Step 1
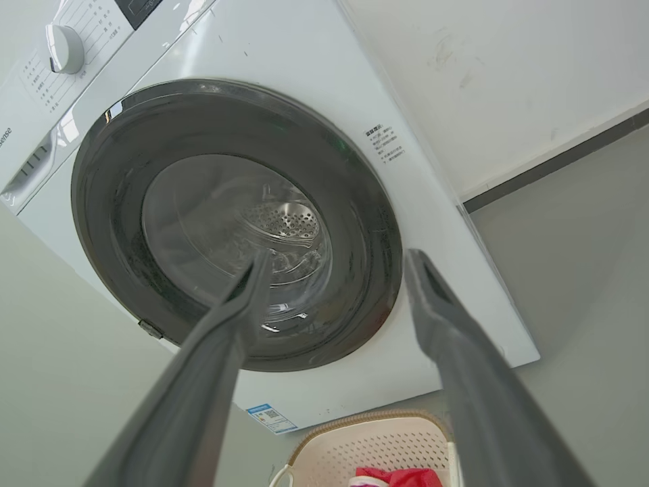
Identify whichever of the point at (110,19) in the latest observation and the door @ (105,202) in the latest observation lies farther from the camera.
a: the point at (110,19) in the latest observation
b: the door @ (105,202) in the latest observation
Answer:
b: the door @ (105,202) in the latest observation
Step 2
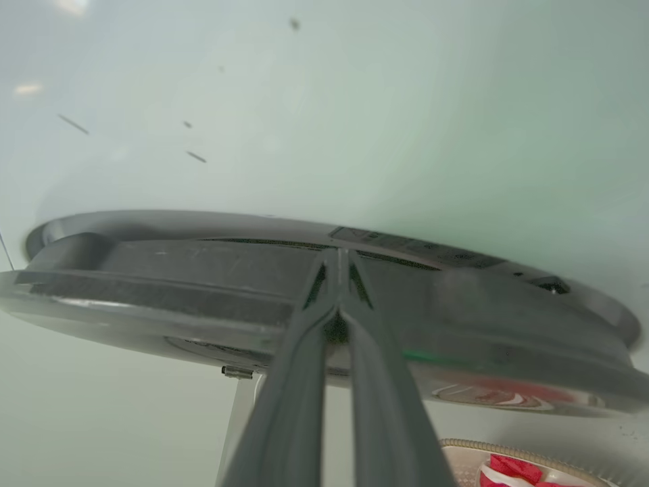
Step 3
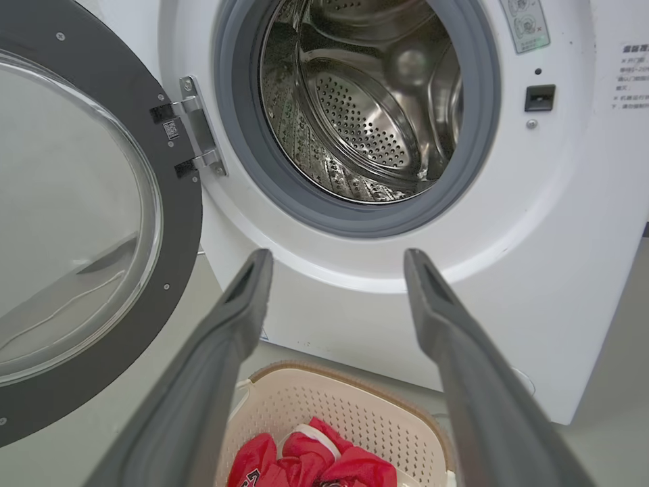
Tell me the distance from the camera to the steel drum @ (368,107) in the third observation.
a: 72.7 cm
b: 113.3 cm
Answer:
a: 72.7 cm
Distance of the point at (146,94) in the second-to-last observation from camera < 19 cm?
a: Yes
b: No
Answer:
a: Yes
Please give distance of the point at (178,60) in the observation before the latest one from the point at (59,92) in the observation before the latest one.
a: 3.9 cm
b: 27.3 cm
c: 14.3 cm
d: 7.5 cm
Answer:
a: 3.9 cm
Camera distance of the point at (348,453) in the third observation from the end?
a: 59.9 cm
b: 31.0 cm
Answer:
a: 59.9 cm
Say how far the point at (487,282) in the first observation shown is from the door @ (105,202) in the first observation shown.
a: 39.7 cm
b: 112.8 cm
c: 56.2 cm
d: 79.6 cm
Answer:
c: 56.2 cm
